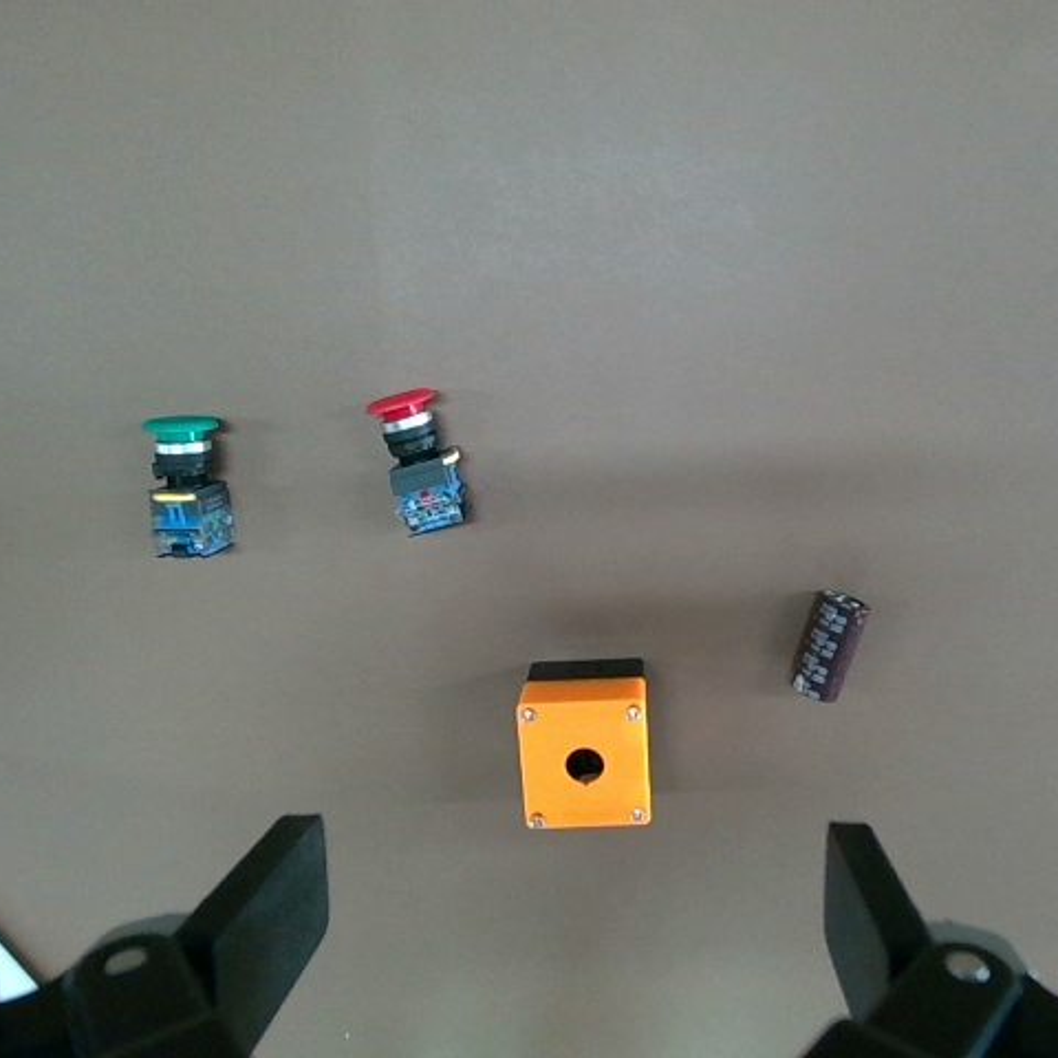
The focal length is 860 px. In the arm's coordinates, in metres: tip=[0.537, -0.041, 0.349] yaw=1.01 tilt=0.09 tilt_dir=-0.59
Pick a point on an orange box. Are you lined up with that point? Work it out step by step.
Orange box: pixel (583, 710)
Going straight down, the gripper lands at: (617, 513)
Gap right in the picture ≈ -0.020 m
Gap up in the picture ≈ -0.101 m
Picture right, in the arm's axes = (cos(yaw), sin(yaw)) = (cos(1.01), sin(1.01)) = (0.532, 0.847)
Picture up, in the arm's axes = (-sin(yaw), cos(yaw)) = (-0.847, 0.532)
Move = gap right × picture right + gap up × picture up = -0.020 × (0.532, 0.847) + (-0.101) × (-0.847, 0.532) = (0.075, -0.071) m
New position = tip + move = (0.537, -0.041) + (0.075, -0.071) = (0.612, -0.112) m
Length of the move = √(0.075² + (-0.071)²) = 0.103 m
Lined up (within 0.02 m)? 0.103 ≥ 0.02, so no
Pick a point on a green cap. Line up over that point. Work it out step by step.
Green cap: pixel (177, 428)
Going straight down, the gripper lands at: (617, 513)
Gap right in the picture ≈ -0.238 m
Gap up in the picture ≈ 0.057 m
Picture right, in the arm's axes = (cos(yaw), sin(yaw)) = (cos(1.01), sin(1.01)) = (0.532, 0.847)
Picture up, in the arm's axes = (-sin(yaw), cos(yaw)) = (-0.847, 0.532)
Move = gap right × picture right + gap up × picture up = -0.238 × (0.532, 0.847) + 0.057 × (-0.847, 0.532) = (-0.175, -0.171) m
New position = tip + move = (0.537, -0.041) + (-0.175, -0.171) = (0.362, -0.212) m
Length of the move = √((-0.175)² + (-0.171)²) = 0.245 m
Lined up before moving (within 0.02 m)? 0.245 ≥ 0.02, so no
